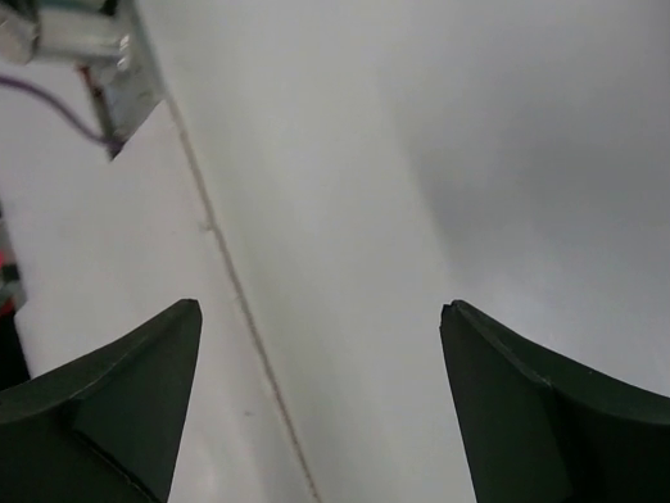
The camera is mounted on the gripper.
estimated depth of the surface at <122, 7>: 45 cm
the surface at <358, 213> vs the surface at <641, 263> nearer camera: The surface at <641, 263>
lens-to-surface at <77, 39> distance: 43 cm
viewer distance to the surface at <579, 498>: 7 cm
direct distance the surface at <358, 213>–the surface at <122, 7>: 32 cm
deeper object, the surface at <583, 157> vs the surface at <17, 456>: The surface at <583, 157>
